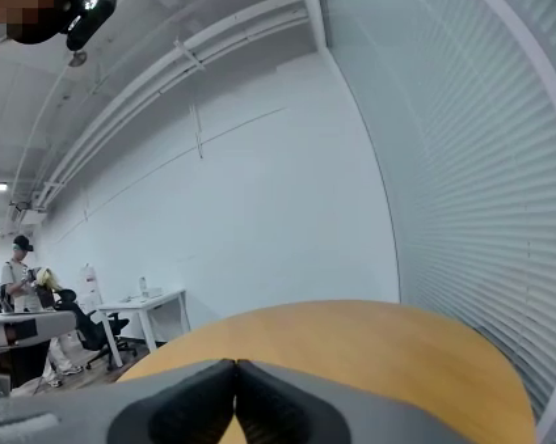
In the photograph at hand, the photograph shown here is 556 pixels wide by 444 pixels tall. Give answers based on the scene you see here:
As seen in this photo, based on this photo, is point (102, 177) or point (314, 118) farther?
point (102, 177)

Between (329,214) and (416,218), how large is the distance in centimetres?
75.7

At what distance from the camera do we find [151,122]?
7.205 feet

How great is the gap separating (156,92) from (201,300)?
2.256m

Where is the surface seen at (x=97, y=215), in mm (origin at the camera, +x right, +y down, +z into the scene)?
(-2809, -235, 2373)

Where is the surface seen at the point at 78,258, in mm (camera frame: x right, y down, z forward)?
(-3658, 517, 2479)

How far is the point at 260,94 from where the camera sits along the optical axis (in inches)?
73.19

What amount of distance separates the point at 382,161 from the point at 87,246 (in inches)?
161.44

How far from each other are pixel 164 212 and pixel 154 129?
1.157 metres

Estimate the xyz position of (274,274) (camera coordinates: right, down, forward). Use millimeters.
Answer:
(-21, 449, 1672)

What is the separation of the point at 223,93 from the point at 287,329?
229.8cm

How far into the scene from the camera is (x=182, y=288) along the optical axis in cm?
188.7

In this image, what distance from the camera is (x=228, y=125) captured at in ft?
6.274

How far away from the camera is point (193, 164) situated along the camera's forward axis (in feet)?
6.443

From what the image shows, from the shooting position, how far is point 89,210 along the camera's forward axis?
2.445 meters

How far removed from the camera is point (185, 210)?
1.942m

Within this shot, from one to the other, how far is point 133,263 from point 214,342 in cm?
226.0

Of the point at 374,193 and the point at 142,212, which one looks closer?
the point at 374,193

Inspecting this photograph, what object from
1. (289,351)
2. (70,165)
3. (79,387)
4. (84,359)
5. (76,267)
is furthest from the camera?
(76,267)

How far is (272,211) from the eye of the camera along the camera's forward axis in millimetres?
1724

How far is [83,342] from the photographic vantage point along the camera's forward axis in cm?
129.8

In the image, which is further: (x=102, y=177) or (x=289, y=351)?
(x=102, y=177)

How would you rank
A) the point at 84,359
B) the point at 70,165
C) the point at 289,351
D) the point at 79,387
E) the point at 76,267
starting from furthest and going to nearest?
the point at 76,267 > the point at 70,165 > the point at 84,359 > the point at 79,387 > the point at 289,351
